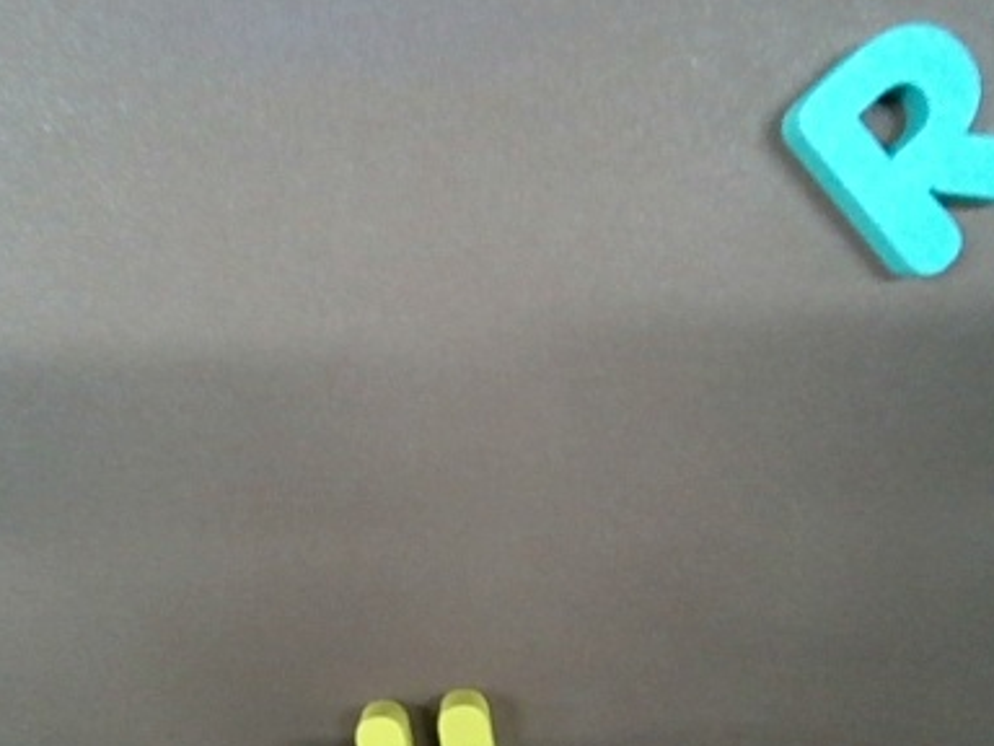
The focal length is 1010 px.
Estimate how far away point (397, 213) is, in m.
0.160
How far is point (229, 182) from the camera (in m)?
0.159
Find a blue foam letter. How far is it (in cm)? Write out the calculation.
Position in the image: (891, 187)
Edges: (847, 60), (960, 198)
Size in pixels = √((960 − 847)² + (198 − 60)²) = 178 px
Actual size ≈ 2.7 cm
Distance = focal length × actual size ÷ size in pixels = 1010 × 2.7 ÷ 178 = 15.3 cm
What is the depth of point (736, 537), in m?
0.172
